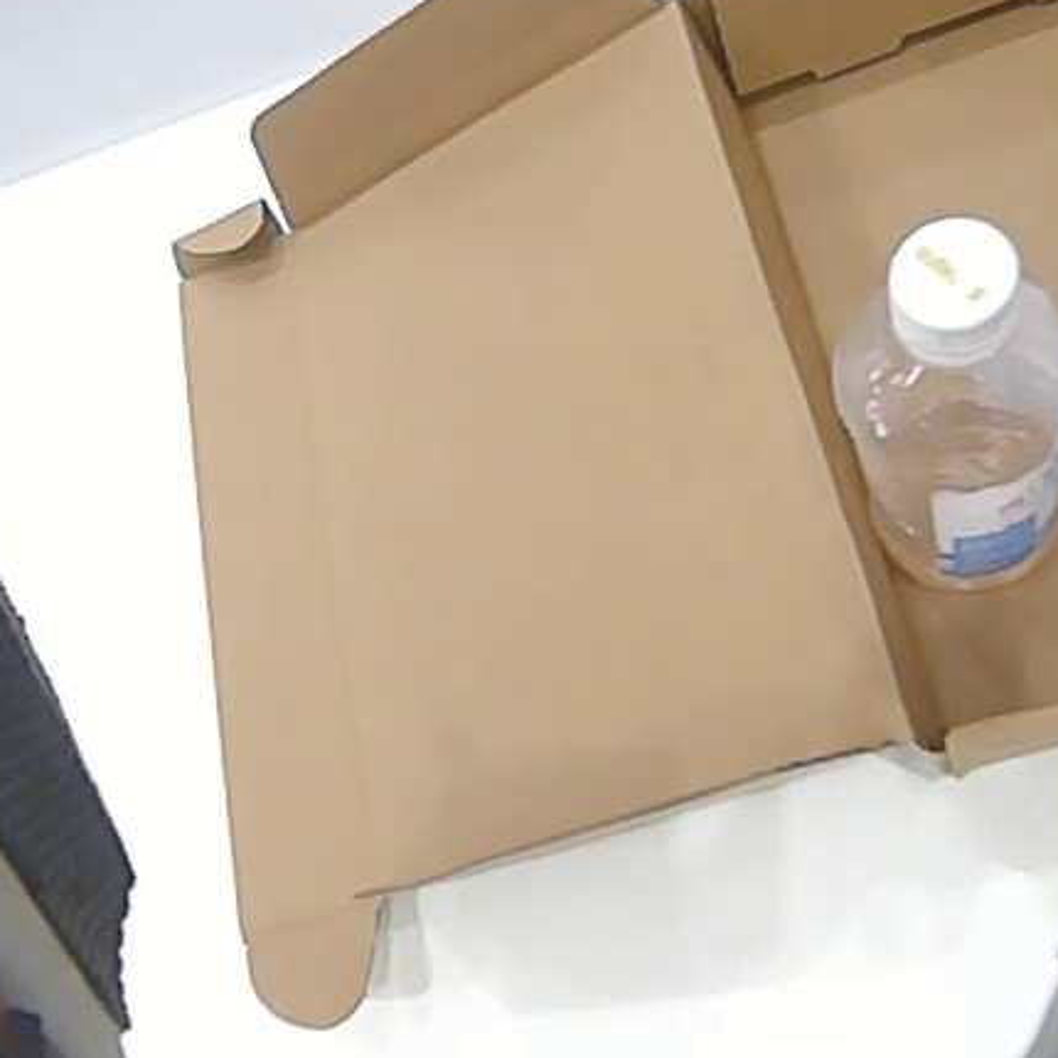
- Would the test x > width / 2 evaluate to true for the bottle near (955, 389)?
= yes
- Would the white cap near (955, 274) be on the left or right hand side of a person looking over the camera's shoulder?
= right
